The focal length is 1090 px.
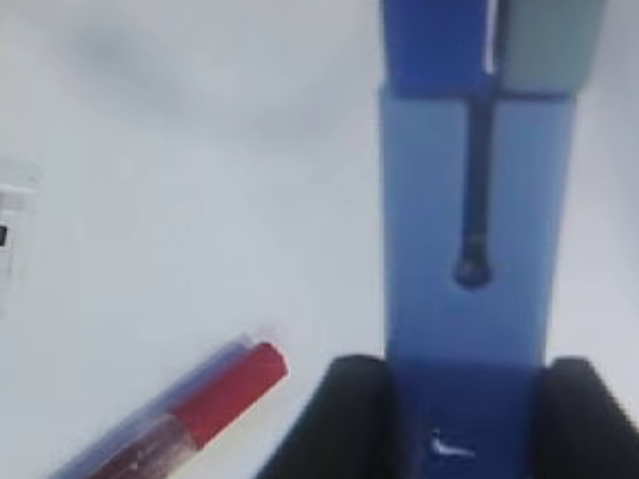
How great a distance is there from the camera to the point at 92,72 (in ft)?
0.986

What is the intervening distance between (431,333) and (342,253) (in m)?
0.230

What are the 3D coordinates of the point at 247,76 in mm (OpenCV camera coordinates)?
(-21, -48, 323)

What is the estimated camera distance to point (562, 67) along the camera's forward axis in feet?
0.286

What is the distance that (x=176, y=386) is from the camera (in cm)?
30.5

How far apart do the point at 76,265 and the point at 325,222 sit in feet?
0.245

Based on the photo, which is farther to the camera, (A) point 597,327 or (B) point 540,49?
(A) point 597,327

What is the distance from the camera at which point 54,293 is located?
0.292m

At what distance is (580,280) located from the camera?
37.8cm

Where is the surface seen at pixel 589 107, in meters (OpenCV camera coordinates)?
(0.098, -0.048, 0.387)

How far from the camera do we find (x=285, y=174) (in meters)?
0.326

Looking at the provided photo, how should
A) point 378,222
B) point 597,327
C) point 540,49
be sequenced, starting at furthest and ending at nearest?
point 597,327
point 378,222
point 540,49

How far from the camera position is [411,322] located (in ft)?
0.338

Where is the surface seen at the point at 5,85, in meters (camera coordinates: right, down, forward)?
(-0.080, -0.040, 0.290)

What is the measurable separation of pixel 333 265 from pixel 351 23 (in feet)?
0.252

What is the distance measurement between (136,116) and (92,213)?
0.097 feet

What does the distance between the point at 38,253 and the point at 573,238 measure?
0.598 ft

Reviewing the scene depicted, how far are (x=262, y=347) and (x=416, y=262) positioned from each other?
21.5cm

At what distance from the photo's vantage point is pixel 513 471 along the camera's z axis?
0.367 ft

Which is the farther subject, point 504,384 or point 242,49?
point 242,49

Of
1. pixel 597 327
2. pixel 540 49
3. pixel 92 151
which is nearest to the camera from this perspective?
pixel 540 49

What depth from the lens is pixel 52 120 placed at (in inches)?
11.60

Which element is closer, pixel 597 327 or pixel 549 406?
pixel 549 406
